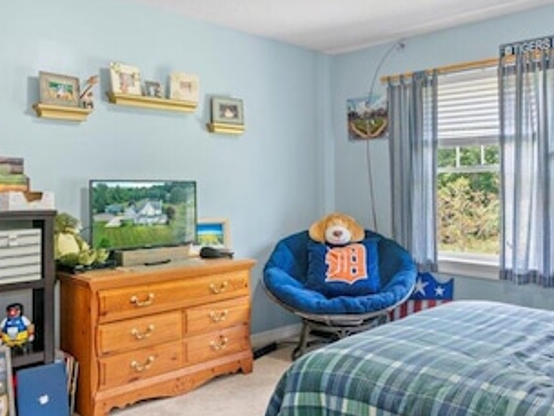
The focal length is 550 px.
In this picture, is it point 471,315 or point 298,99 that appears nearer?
point 471,315

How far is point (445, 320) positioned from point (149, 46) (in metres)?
2.66

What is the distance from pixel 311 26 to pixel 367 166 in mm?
1260

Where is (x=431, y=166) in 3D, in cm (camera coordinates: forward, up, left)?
(408, 32, -119)

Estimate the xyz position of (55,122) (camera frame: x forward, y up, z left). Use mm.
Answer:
(3345, 514, 1303)

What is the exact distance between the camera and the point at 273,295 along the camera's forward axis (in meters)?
3.77

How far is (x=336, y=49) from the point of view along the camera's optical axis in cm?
479

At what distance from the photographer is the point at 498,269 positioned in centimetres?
371

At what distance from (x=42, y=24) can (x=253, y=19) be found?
1.40 m

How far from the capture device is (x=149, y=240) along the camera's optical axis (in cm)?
362

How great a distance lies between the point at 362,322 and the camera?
3712 millimetres

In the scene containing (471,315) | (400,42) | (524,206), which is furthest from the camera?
(400,42)

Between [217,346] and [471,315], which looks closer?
[471,315]

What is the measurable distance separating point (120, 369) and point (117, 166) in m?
1.28

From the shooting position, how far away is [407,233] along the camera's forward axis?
13.8 ft

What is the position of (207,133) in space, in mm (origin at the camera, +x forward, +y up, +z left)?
(4095, 561, 499)

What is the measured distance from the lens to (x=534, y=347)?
6.21 feet

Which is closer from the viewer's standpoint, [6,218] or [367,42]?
[6,218]

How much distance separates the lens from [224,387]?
11.3 ft

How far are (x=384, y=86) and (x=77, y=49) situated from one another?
2.36 m

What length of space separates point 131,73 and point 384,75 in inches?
80.7

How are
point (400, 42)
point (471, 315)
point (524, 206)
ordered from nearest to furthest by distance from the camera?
point (471, 315) < point (524, 206) < point (400, 42)

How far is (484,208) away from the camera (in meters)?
3.94
